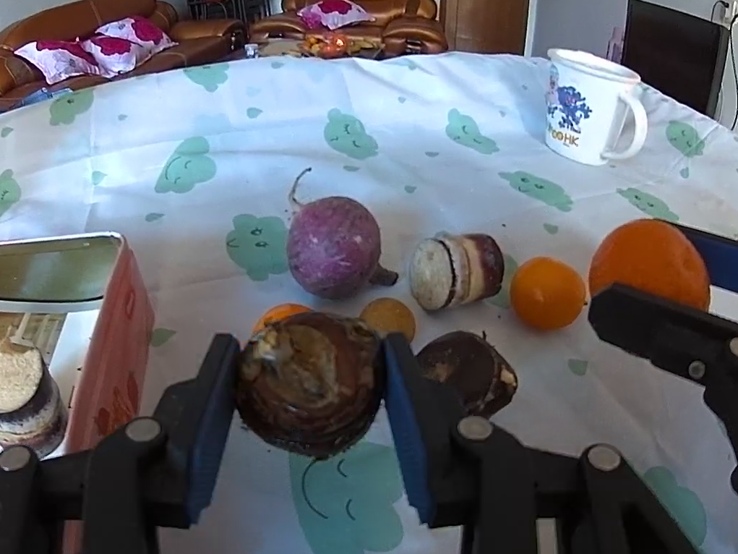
* **deeper of the small yellow fruit @ 384,314 and the dark brown fruit @ 311,380:** small yellow fruit
* **the dark brown fruit @ 311,380 est. width (centimeters):** 3.5
